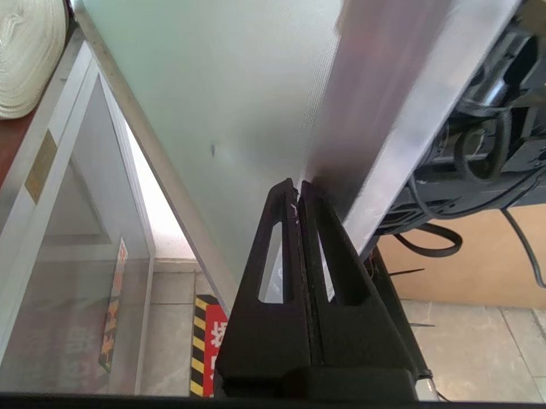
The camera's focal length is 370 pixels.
Input: So which is further, the spot at (15, 199) or the spot at (83, 161)? Use a full sentence.
Output: Comparing the spot at (15, 199) with the spot at (83, 161), the object at greater depth is the spot at (83, 161).
Input: So which is further, the brass plate near (40, 164) or the spot at (538, 78)? Use a full sentence.
Output: Comparing the brass plate near (40, 164) with the spot at (538, 78), the object at greater depth is the brass plate near (40, 164).
Input: So which is further, the spot at (27, 362) or the spot at (485, 149)? Use a full sentence.
Output: Comparing the spot at (27, 362) with the spot at (485, 149), the object at greater depth is the spot at (27, 362).
